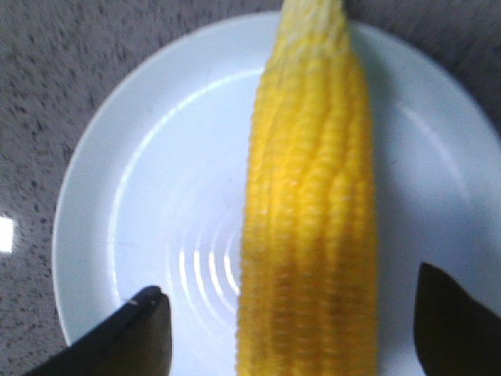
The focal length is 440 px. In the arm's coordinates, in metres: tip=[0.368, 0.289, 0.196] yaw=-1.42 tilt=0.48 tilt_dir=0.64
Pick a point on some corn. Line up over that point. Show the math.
Corn: at (306, 326)
Spot straight below the gripper: (311, 304)
Offset right in the picture ~ -0.001 m
Offset up in the picture ~ -0.006 m
Picture right, in the arm's axes = (cos(yaw), sin(yaw)) = (cos(-1.42), sin(-1.42)) = (0.150, -0.989)
Picture up, in the arm's axes = (-sin(yaw), cos(yaw)) = (0.989, 0.150)
Move = offset right * picture right + offset up * picture up = -0.001 * (0.150, -0.989) + (-0.006) * (0.989, 0.150) = (-0.006, 0.000) m
Goal = tip + move = (0.368, 0.289) + (-0.006, 0.000) = (0.362, 0.289) m
Distance to move = sqrt((-0.006)**2 + 0.000**2) = 0.006 m
Lined up already (within 0.02 m)? 0.006 < 0.02, so yes
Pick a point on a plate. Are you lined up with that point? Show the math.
Plate: at (149, 212)
Spot straight below the gripper: (311, 304)
Offset right in the picture ~ -0.079 m
Offset up in the picture ~ 0.030 m
Picture right, in the arm's axes = (cos(yaw), sin(yaw)) = (cos(-1.42), sin(-1.42)) = (0.150, -0.989)
Picture up, in the arm's axes = (-sin(yaw), cos(yaw)) = (0.989, 0.150)
Move = offset right * picture right + offset up * picture up = -0.079 * (0.150, -0.989) + 0.030 * (0.989, 0.150) = (0.018, 0.083) m
Goal = tip + move = (0.368, 0.289) + (0.018, 0.083) = (0.386, 0.372) m
Distance to move = sqrt(0.018**2 + 0.083**2) = 0.085 m
Lined up (within 0.02 m)? 0.085 >= 0.02, so no
